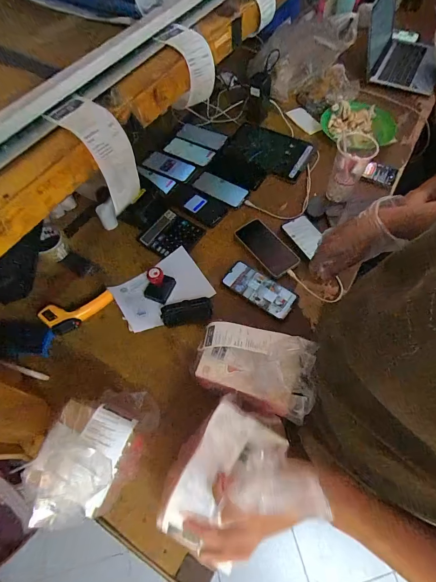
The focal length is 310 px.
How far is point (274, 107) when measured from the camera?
1003 mm

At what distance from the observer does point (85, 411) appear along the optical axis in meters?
0.420

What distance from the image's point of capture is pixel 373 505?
33.7cm

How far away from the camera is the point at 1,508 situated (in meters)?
1.178

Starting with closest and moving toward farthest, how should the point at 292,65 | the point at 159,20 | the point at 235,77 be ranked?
the point at 159,20 → the point at 292,65 → the point at 235,77

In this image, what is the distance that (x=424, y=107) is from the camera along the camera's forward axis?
1.019 meters

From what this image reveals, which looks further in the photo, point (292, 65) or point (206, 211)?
point (292, 65)

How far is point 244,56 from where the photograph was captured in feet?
3.543

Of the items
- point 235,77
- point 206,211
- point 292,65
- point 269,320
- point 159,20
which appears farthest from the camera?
point 235,77

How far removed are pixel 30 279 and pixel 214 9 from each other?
650 mm

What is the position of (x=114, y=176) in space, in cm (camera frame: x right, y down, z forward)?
(-14.1, -15.4, 41.5)

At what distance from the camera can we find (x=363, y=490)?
1.142 ft

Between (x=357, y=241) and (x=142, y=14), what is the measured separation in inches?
19.15

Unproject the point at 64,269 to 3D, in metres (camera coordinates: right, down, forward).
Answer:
(-0.377, -0.053, 0.750)

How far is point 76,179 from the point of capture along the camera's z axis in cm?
37.7

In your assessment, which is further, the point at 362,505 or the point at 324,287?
the point at 324,287

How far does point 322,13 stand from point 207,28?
1154mm

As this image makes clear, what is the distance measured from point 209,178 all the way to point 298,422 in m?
0.701

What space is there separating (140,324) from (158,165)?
0.505m

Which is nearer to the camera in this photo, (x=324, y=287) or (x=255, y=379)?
(x=255, y=379)

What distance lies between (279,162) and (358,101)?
353mm

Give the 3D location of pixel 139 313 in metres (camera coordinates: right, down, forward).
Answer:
(-0.172, 0.049, 0.674)

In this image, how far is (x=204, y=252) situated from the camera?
0.760 meters
